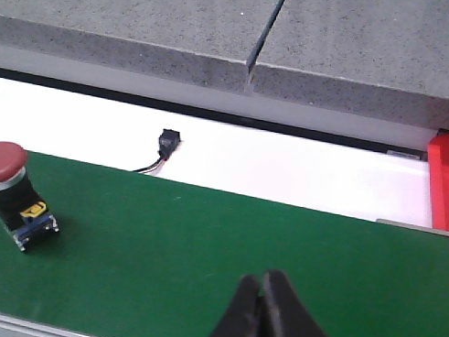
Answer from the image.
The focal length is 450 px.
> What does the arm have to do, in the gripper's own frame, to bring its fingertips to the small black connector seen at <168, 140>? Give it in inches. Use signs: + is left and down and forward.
[4.3, 2.4, 15.8]
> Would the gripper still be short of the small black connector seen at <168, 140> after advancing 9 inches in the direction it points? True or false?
True
